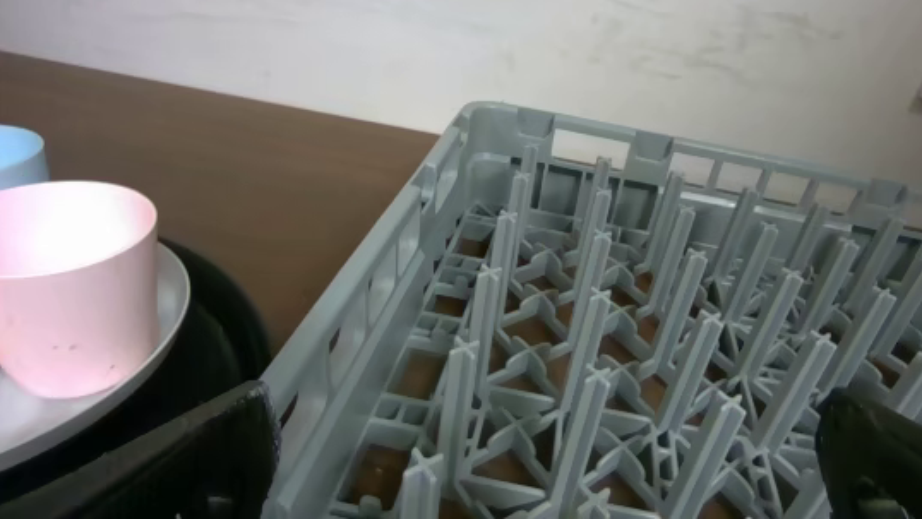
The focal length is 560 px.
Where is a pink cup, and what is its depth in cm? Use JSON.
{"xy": [77, 333], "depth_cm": 24.2}
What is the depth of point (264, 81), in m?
0.623
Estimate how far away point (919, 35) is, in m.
0.532
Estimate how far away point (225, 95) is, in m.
0.627
